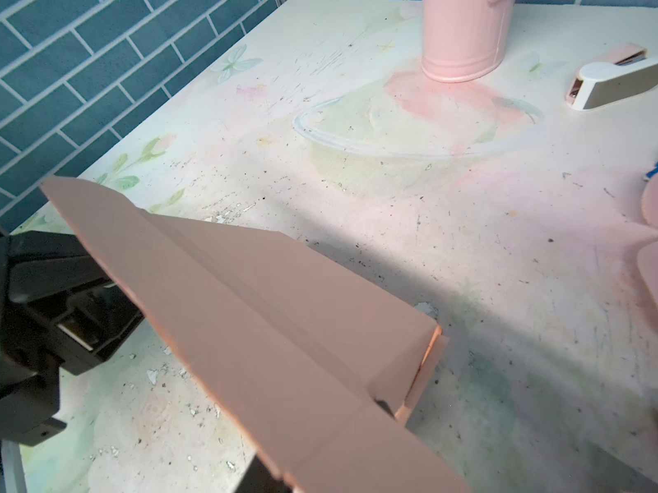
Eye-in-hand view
Can you estimate how far the point at (266, 212) is from the point at (546, 374), in mm? Answer: around 268 millimeters
What is the depth value of the point at (43, 377), in mm? Answer: around 134 millimeters
What is the distance between the camera and the point at (345, 57), in mm? Answer: around 430 millimeters
What's the distance between the point at (357, 54) and the point at (512, 128), in mm? Answer: around 256 millimeters
